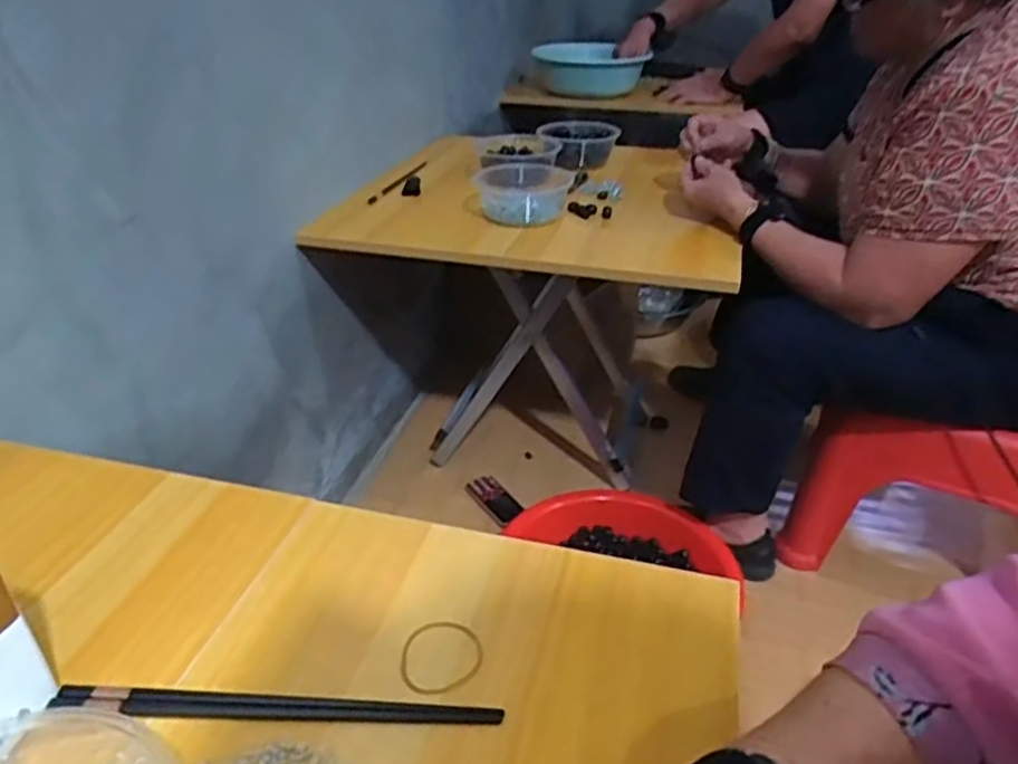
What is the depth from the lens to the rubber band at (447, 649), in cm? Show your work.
Edges: (400, 658), (483, 658)
True size across the view ≈ 4.8 cm
Size in pixels = 483 − 400 = 83 px
Focal length ≈ 730 px
Distance = focal length × true size ÷ size in pixels = 730 × 4.8 ÷ 83 = 42.2 cm
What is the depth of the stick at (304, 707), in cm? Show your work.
Edges: (51, 698), (503, 715)
True size across the view ≈ 23.9 cm
Size in pixels = √((503 − 51)² + (715 − 698)²) = 452 px
Distance = focal length × true size ÷ size in pixels = 730 × 23.9 ÷ 452 = 38.6 cm
